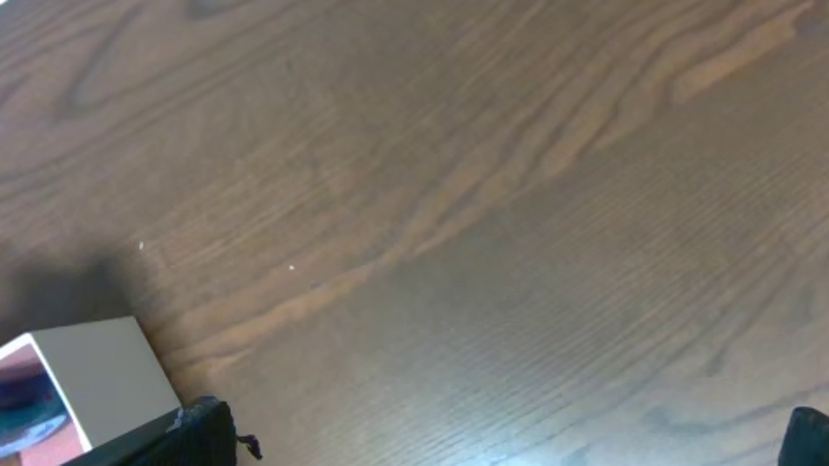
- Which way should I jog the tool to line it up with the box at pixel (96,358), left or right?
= left
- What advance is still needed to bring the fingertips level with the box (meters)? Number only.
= 0.241
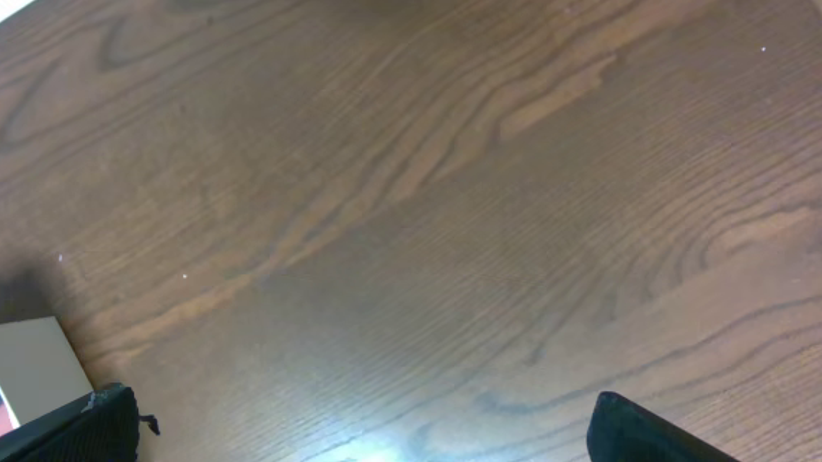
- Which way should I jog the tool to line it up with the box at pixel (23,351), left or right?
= left
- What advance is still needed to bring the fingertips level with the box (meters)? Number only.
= 0.241
